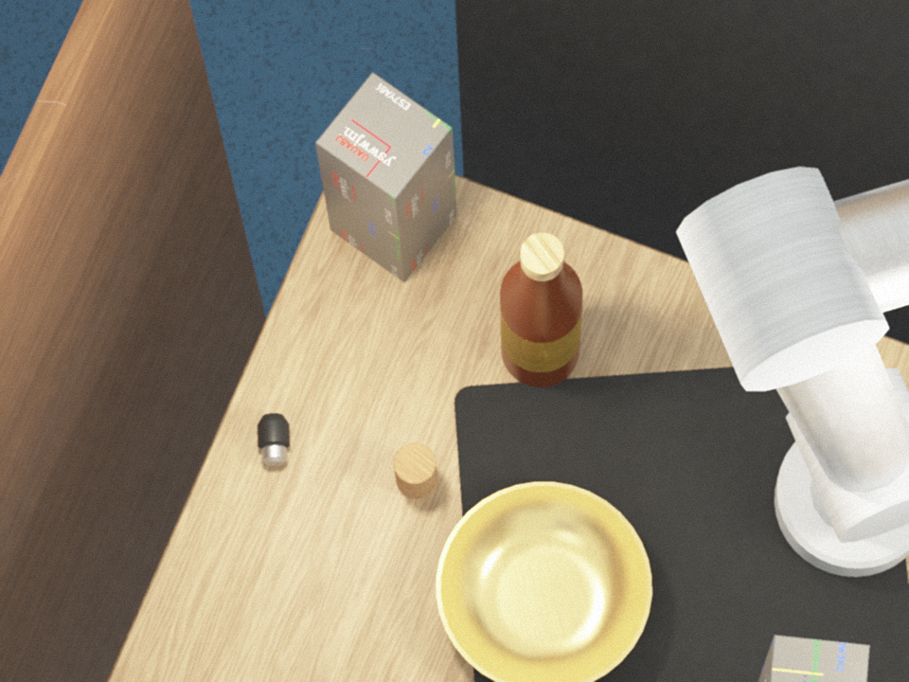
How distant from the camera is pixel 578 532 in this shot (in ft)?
8.242

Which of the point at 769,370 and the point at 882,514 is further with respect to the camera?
the point at 882,514

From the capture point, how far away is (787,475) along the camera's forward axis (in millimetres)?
2496

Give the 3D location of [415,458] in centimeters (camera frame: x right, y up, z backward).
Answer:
(-2.9, -8.7, -249.5)

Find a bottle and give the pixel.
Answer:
(541, 314)

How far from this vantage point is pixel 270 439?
2.525 meters

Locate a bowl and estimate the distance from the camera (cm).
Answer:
[543,585], 250.7 cm

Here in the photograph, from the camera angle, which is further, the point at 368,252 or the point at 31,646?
the point at 31,646

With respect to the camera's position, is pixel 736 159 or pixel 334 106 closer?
pixel 736 159

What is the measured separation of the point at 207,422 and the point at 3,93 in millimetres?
603

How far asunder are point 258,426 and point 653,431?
0.298 meters

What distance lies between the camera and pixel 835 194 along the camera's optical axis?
3.008 m

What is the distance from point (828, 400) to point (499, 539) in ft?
1.689

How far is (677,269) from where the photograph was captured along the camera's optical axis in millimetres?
2584

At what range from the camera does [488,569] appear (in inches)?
98.82

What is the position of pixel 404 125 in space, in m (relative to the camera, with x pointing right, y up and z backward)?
(-0.036, 0.154, -2.415)

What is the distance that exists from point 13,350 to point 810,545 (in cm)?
59.9

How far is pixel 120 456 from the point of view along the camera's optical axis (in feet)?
9.404

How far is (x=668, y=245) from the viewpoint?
3317mm
